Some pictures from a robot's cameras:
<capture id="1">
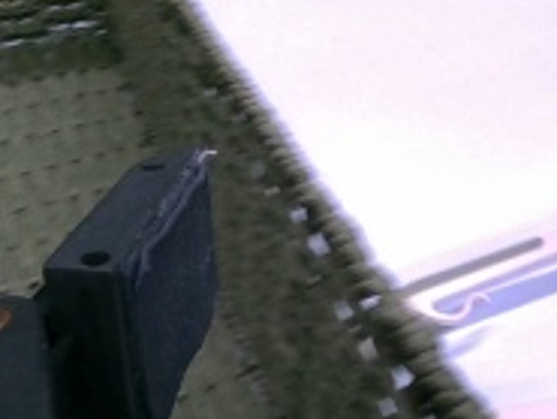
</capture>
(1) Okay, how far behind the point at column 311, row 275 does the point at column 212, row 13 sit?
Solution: 0.284 m
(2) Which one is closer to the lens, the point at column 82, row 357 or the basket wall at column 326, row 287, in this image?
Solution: the point at column 82, row 357
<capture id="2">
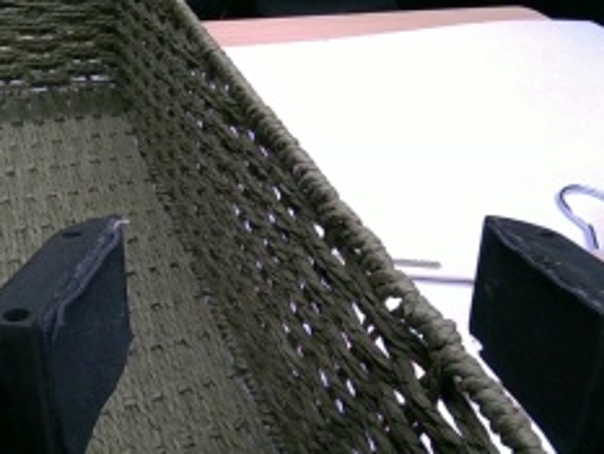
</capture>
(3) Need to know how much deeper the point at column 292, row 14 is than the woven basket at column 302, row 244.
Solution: 0.878 m
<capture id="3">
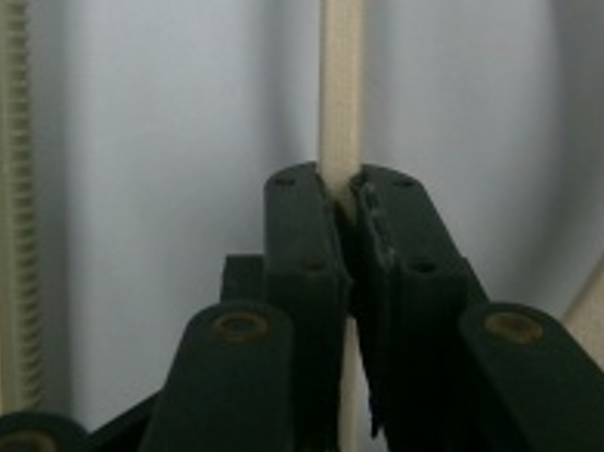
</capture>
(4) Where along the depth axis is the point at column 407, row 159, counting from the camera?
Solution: 0.119 m
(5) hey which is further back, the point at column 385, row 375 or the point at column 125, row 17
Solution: the point at column 125, row 17
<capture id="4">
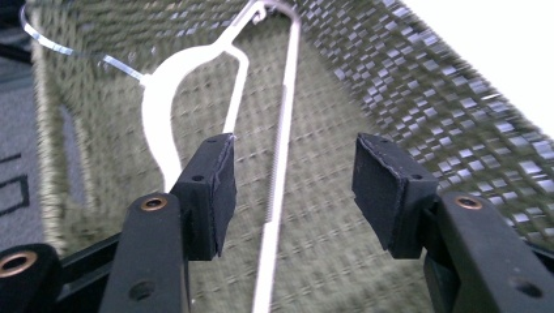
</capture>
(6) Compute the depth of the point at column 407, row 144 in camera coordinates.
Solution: 0.263 m
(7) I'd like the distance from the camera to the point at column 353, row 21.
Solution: 0.272 m
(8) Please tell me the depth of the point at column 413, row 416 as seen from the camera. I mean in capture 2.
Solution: 0.140 m
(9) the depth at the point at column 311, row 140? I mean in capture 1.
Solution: 0.364 m
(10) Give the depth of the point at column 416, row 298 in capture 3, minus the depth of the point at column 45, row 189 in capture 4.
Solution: -0.053 m
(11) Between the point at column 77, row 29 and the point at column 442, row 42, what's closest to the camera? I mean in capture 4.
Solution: the point at column 442, row 42
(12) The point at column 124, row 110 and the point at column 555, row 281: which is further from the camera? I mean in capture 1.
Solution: the point at column 124, row 110
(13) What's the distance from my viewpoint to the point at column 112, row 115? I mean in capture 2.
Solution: 0.382 m
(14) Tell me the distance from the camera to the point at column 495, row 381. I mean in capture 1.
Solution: 0.259 m
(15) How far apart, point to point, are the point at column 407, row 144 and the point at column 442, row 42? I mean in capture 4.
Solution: 0.095 m
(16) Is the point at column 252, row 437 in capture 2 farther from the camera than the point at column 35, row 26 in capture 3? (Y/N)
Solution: Y
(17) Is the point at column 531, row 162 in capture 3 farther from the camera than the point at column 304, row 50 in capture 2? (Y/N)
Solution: N
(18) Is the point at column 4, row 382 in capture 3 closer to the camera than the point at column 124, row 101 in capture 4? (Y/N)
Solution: Y
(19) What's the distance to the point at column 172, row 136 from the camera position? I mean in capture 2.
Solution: 0.294 m
